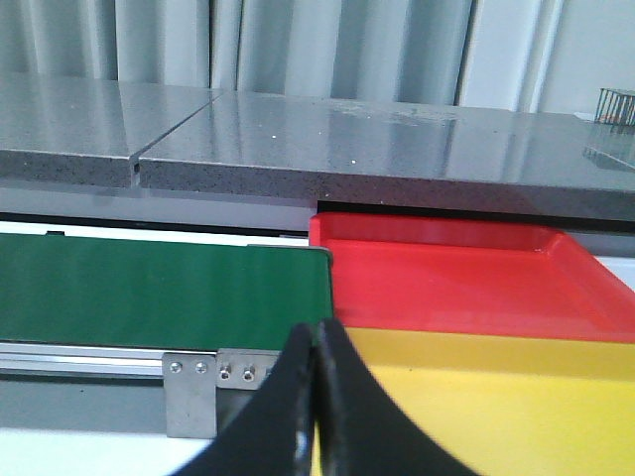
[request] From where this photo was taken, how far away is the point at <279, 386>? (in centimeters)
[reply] Looks like 8.4 centimeters.
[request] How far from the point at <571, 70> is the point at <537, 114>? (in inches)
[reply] That's roughly 5.6 inches.
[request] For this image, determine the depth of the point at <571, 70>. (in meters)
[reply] Roughly 1.135 meters.
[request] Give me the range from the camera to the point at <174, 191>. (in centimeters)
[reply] The point at <174, 191> sits about 61.0 centimeters away.
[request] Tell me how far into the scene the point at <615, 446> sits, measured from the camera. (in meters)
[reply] 0.342 meters, roughly.
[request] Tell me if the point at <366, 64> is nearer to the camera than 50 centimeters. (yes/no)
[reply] no
